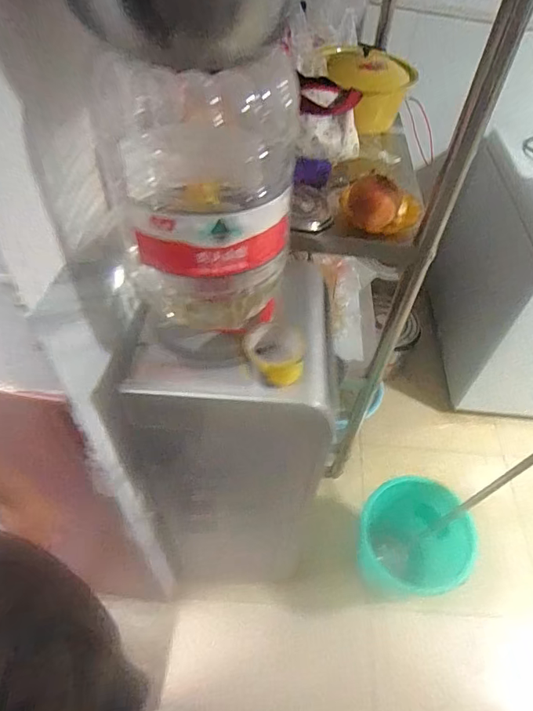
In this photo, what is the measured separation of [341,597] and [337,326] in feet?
2.88

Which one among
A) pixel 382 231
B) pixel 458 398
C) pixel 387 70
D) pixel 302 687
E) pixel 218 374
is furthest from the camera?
pixel 458 398

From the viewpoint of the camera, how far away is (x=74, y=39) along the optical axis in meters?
0.46

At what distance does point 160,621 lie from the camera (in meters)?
1.36

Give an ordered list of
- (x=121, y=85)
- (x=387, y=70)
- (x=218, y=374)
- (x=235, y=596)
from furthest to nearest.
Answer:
(x=235, y=596) → (x=387, y=70) → (x=218, y=374) → (x=121, y=85)

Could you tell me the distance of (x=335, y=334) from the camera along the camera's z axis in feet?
4.24

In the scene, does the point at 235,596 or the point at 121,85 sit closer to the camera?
the point at 121,85

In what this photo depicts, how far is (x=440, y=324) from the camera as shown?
2.06 metres

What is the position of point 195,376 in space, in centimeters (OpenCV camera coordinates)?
(-10.3, 3.3, 69.6)

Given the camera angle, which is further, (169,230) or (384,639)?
(384,639)

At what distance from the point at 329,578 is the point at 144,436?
3.362ft

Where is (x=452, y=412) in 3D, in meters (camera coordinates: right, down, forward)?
(0.802, 0.248, 1.889)

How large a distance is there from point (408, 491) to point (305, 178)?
0.98 metres

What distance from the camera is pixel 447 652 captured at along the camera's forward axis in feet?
4.49

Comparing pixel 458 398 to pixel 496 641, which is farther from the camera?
pixel 458 398

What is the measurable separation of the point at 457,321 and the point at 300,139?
1.32m

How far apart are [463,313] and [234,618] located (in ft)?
4.85

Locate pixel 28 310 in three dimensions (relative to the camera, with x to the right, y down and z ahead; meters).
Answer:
(-0.254, -0.047, 0.522)

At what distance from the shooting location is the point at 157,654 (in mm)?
1327

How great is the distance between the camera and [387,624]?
1.38 meters

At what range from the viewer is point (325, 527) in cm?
163.0

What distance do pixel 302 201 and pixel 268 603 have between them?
1.20 m

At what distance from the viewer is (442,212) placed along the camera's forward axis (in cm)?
83.5
